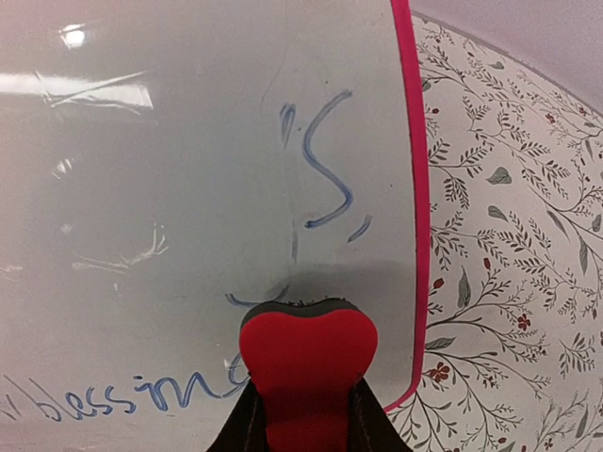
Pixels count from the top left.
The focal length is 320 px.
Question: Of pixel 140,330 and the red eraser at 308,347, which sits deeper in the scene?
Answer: pixel 140,330

